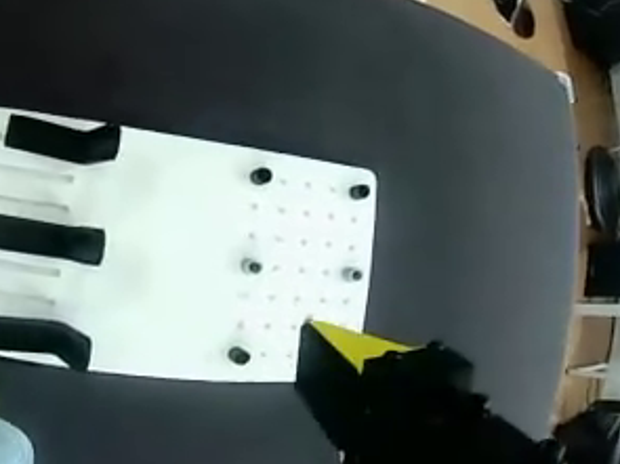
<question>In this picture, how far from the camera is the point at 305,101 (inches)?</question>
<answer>12.8in</answer>
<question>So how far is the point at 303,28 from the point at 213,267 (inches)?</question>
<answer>7.9in</answer>
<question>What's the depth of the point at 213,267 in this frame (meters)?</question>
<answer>0.282m</answer>
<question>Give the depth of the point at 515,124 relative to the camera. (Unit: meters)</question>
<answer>0.460m</answer>
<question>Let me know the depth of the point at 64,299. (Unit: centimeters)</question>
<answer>23.6cm</answer>
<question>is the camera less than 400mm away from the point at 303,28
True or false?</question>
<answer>true</answer>
